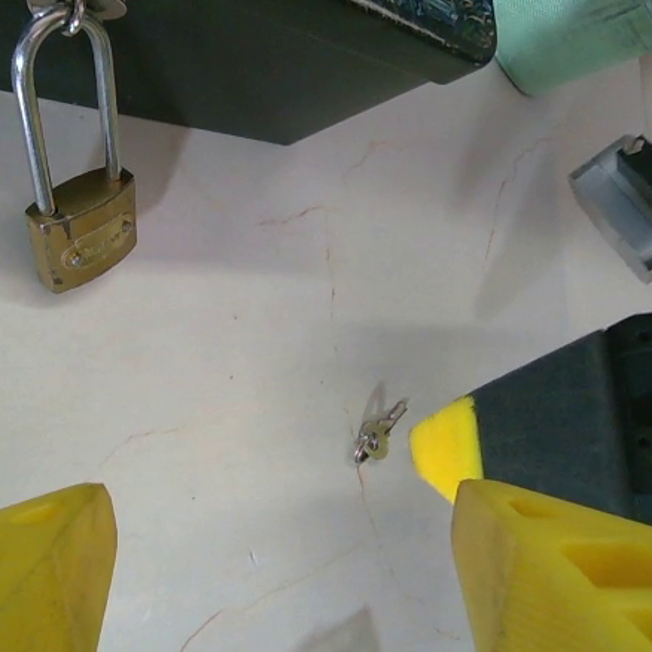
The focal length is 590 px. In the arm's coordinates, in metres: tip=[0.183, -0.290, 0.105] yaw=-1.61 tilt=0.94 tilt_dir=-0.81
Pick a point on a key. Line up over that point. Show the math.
Key: pixel (378, 433)
Spot straight below the gripper: (53, 466)
Gap right in the picture ≈ 0.138 m
Gap up in the picture ≈ 0.001 m
Picture right, in the arm's axes = (cos(yaw), sin(yaw)) = (cos(-1.61), sin(-1.61)) = (-0.039, -0.999)
Picture up, in the arm's axes = (-sin(yaw), cos(yaw)) = (0.999, -0.039)
Move = gap right · picture right + gap up · picture up = 0.138 · (-0.039, -0.999) + 0.001 · (0.999, -0.039) = (-0.004, -0.138) m
Goal = tip + move = (0.183, -0.290) + (-0.004, -0.138) = (0.179, -0.428) m
Distance to move = √((-0.004)² + (-0.138)²) = 0.138 m
Already lined up (within 0.02 m)? 0.138 ≥ 0.02, so no
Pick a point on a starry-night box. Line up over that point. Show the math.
Starry-night box: pixel (243, 42)
Spot straight below the gripper: (53, 466)
Gap right in the picture ≈ 0.018 m
Gap up in the picture ≈ 0.105 m
Picture right, in the arm's axes = (cos(yaw), sin(yaw)) = (cos(-1.61), sin(-1.61)) = (-0.039, -0.999)
Picture up, in the arm's axes = (-sin(yaw), cos(yaw)) = (0.999, -0.039)
Move = gap right · picture right + gap up · picture up = 0.018 · (-0.039, -0.999) + 0.105 · (0.999, -0.039) = (0.104, -0.022) m
Goal = tip + move = (0.183, -0.290) + (0.104, -0.022) = (0.287, -0.312) m
Distance to move = √(0.104² + (-0.022)²) = 0.106 m
Already lined up (within 0.02 m)? 0.106 ≥ 0.02, so no
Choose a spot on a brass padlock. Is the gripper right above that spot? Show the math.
Brass padlock: pixel (82, 240)
Spot straight below the gripper: (53, 466)
Gap right in the picture ≈ -0.003 m
Gap up in the picture ≈ 0.059 m
Picture right, in the arm's axes = (cos(yaw), sin(yaw)) = (cos(-1.61), sin(-1.61)) = (-0.039, -0.999)
Picture up, in the arm's axes = (-sin(yaw), cos(yaw)) = (0.999, -0.039)
Move = gap right · picture right + gap up · picture up = -0.003 · (-0.039, -0.999) + 0.059 · (0.999, -0.039) = (0.059, 0.001) m
Goal = tip + move = (0.183, -0.290) + (0.059, 0.001) = (0.242, -0.289) m
Distance to move = √(0.059² + 0.001²) = 0.059 m
Lined up (within 0.02 m)? 0.059 ≥ 0.02, so no
